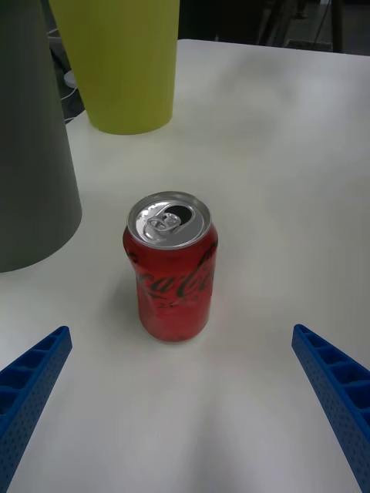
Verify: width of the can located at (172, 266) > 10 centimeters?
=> Nope
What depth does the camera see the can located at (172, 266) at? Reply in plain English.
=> Along the camera's viewing axis, the can located at (172, 266) is 18.6 centimeters out.
